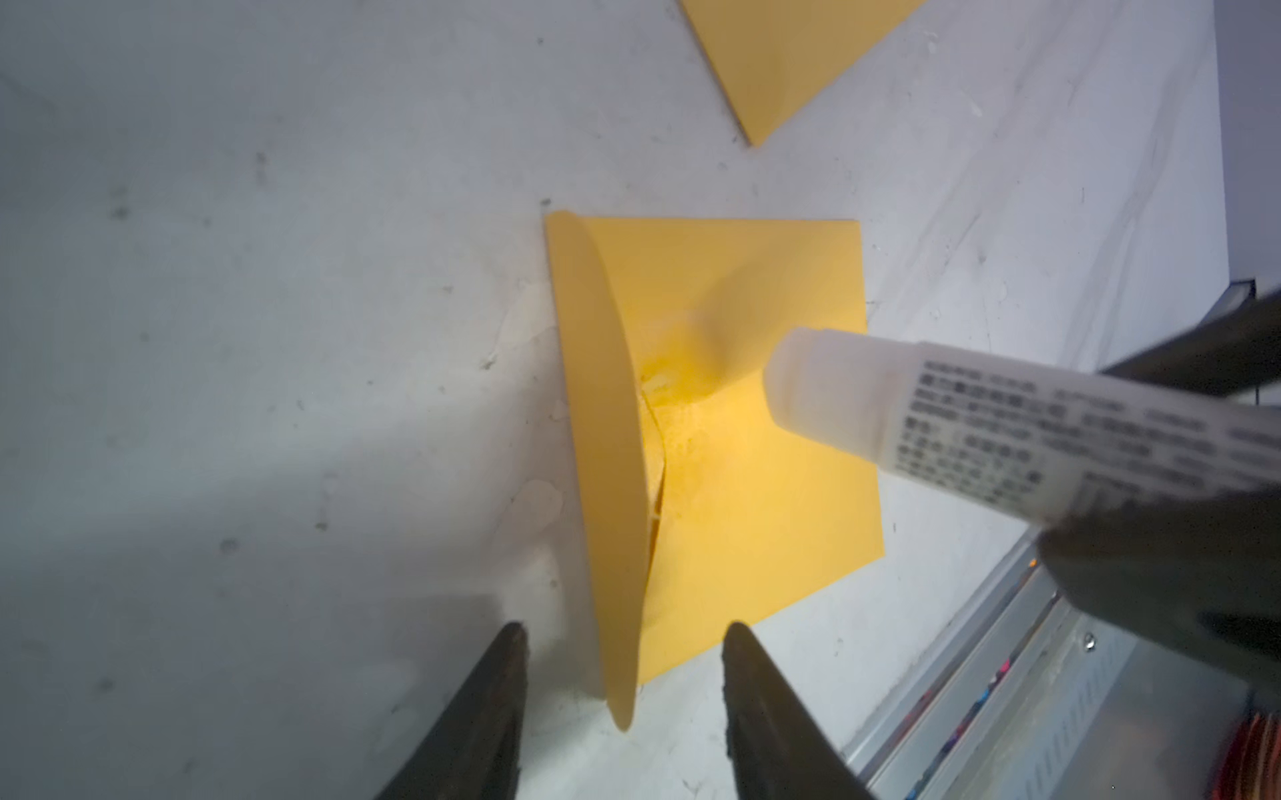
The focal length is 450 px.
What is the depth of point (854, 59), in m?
0.148
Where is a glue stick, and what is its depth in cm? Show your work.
Pixel: (1047, 443)
Edges: (1006, 512), (1034, 364)
Size in the image = sqrt((1034 - 1006)^2 + (512 - 364)^2) = 151 px
Physical size: about 2.3 cm
Depth = focal length * physical size / size in the image = 450 * 2.3 / 151 = 6.9 cm
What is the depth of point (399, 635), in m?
0.090
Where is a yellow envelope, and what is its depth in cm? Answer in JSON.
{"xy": [731, 515], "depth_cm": 12.9}
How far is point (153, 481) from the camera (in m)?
0.072
